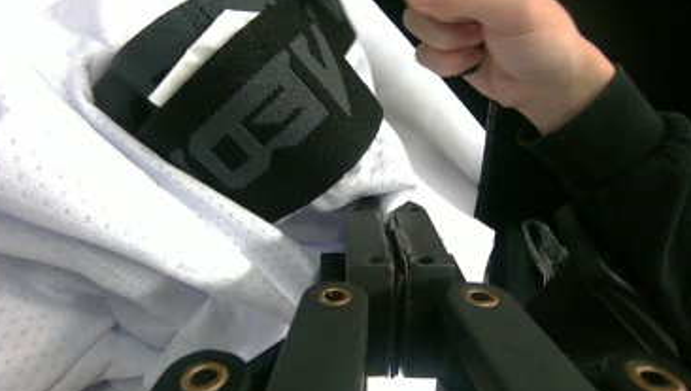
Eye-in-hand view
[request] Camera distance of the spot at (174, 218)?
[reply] 8.0 cm
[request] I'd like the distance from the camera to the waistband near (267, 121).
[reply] 8.3 cm
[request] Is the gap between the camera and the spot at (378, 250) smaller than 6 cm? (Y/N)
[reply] N
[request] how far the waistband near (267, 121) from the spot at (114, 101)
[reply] 2.9 cm
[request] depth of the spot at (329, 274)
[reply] 8.7 cm
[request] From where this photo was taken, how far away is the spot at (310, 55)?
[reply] 8.1 cm
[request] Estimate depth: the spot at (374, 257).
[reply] 8.2 cm
